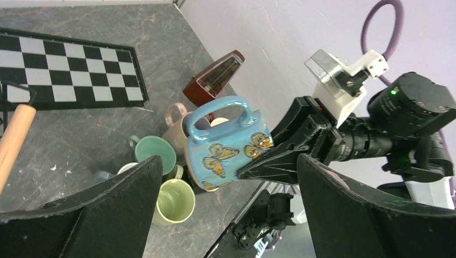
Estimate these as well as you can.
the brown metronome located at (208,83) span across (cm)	7
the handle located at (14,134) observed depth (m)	0.26
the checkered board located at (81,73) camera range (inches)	20
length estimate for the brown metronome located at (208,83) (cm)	21
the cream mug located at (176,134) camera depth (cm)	53
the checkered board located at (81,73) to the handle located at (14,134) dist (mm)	281
